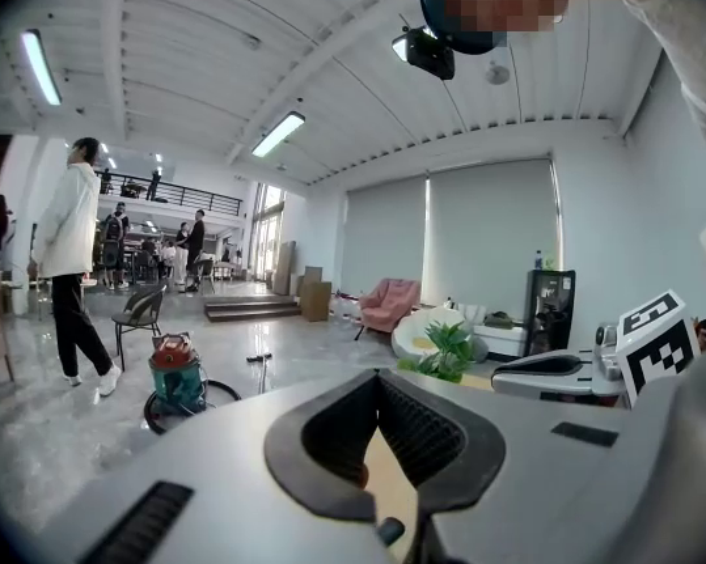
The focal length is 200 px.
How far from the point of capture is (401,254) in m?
3.026

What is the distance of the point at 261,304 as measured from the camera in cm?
364.7

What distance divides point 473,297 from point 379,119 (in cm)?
261.1

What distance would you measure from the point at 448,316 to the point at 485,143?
88.59 inches

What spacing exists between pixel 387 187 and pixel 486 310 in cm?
252.8

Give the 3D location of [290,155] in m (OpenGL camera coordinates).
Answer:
(-1.131, 2.188, -3.036)

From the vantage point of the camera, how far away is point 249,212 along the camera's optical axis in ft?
16.314

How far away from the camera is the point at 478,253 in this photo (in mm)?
2234

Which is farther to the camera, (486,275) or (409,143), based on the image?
(409,143)

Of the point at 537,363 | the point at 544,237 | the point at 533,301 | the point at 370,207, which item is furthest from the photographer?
the point at 370,207

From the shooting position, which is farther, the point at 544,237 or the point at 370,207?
the point at 370,207

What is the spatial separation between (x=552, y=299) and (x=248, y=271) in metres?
5.991

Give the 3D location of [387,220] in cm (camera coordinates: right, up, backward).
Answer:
(56.3, 103.9, -320.6)

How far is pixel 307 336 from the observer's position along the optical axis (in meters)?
2.666

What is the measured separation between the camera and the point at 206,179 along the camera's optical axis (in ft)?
13.865

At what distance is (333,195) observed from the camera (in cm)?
377.7

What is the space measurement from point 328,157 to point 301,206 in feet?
5.292

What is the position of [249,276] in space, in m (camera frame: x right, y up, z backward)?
(-2.819, 0.128, -5.156)

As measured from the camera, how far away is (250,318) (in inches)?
125.09

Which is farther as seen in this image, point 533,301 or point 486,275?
point 486,275

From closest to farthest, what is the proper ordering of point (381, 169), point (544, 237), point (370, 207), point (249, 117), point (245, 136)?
1. point (544, 237)
2. point (249, 117)
3. point (245, 136)
4. point (381, 169)
5. point (370, 207)

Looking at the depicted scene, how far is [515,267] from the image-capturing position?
1.921 metres

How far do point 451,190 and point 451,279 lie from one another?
1.286m
